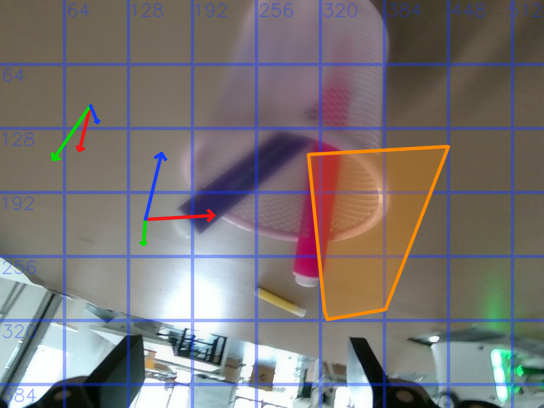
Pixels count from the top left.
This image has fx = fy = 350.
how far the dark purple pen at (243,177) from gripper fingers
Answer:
79 millimeters.
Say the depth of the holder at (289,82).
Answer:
136 millimeters.
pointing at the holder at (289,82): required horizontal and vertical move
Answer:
Right: 17 millimeters, up: 115 millimeters.
